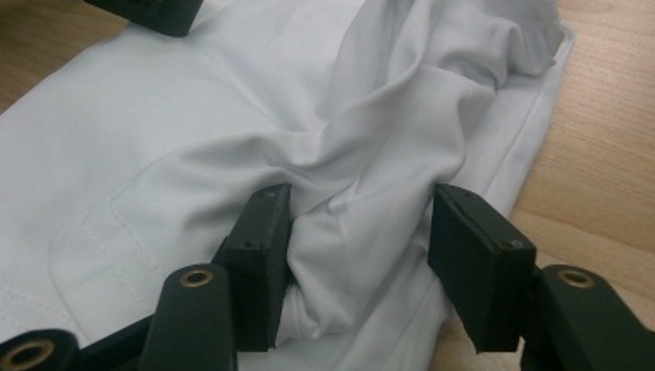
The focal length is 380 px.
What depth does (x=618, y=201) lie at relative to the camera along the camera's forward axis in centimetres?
11.4

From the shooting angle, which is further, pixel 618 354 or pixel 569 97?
pixel 569 97

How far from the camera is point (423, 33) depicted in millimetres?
100

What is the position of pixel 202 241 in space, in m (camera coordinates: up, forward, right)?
(-0.014, 0.092, -0.031)

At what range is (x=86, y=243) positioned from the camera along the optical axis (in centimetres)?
9.6

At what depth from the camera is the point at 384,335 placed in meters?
0.081

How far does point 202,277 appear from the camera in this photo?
67 millimetres

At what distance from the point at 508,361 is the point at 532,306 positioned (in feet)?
0.123

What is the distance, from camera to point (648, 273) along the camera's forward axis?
0.336 ft

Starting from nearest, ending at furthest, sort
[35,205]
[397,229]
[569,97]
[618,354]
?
[618,354], [397,229], [35,205], [569,97]

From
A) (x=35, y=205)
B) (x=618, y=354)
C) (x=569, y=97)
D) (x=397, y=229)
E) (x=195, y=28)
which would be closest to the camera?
(x=618, y=354)

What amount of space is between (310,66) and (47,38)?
14.8 centimetres

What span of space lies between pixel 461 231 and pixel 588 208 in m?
0.063

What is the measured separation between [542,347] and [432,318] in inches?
0.91

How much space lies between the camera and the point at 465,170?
0.106 metres

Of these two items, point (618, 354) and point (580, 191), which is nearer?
point (618, 354)

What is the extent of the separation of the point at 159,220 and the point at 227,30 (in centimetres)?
9.2

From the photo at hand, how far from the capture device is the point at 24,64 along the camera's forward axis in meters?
0.172

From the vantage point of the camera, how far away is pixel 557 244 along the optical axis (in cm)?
10.9

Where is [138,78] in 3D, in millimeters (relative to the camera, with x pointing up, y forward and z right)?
(39, 135, -68)

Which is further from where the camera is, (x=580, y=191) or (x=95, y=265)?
(x=580, y=191)

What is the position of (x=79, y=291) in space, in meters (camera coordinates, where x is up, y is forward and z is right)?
(-0.026, 0.090, -0.060)

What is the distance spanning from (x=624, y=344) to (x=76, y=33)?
0.229 meters
